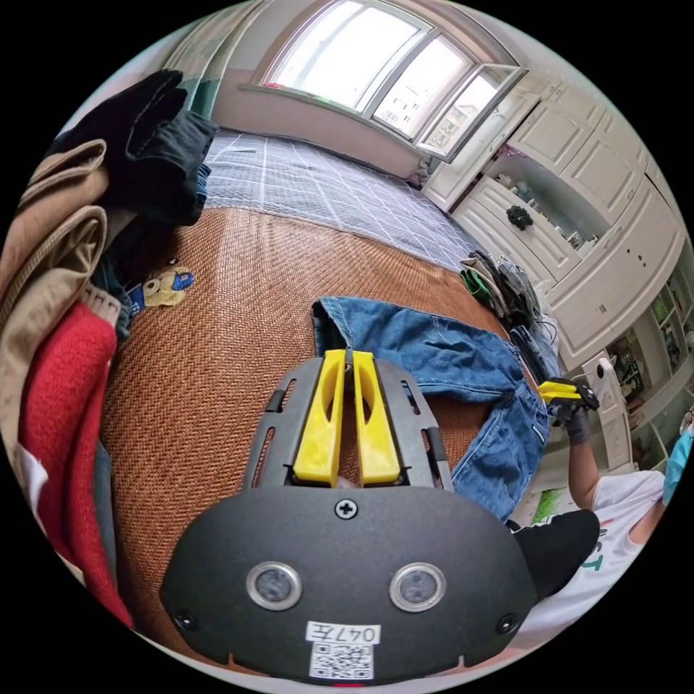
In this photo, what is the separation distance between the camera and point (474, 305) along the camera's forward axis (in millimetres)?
1311

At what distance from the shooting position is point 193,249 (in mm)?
453

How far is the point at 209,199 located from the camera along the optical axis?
0.597 meters

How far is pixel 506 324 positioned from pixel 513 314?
11.5 cm

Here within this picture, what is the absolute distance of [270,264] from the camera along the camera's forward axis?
567mm

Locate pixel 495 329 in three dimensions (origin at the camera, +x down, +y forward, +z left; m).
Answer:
(-0.180, 1.297, -1.106)

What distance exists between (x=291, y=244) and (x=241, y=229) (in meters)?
0.195

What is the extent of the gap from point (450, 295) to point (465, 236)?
2.745 meters

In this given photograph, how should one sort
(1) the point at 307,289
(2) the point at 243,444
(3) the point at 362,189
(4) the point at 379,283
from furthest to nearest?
(3) the point at 362,189, (4) the point at 379,283, (1) the point at 307,289, (2) the point at 243,444

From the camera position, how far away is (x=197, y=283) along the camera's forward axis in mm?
414

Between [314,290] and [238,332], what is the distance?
0.275m

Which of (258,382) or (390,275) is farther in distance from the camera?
(390,275)

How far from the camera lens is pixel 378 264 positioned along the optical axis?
0.901 meters

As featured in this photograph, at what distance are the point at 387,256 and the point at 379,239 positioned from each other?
0.512ft

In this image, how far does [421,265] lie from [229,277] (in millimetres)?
1144

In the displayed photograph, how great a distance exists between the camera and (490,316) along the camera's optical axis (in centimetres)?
137.8

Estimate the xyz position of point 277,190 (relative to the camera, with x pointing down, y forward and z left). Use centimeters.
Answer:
(-91.7, 89.2, 39.9)

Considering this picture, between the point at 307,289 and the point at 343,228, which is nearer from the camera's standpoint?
the point at 307,289

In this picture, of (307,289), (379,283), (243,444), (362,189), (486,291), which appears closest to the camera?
(243,444)

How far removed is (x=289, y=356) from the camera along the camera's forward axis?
449 millimetres

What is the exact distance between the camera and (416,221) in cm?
192.5

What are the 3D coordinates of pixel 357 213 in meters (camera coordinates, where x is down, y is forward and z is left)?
(-0.944, 1.194, -0.060)

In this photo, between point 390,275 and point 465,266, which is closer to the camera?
point 390,275
